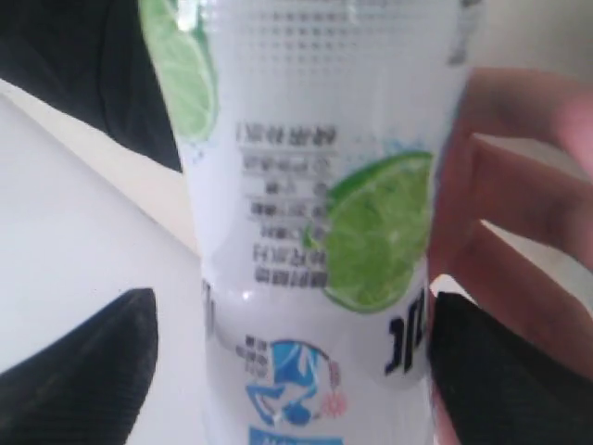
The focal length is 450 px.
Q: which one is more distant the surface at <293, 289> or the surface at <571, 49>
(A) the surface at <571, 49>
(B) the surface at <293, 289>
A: A
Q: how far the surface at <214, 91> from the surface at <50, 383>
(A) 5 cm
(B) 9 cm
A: A
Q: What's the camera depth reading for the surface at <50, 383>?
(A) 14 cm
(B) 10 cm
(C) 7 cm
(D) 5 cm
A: C
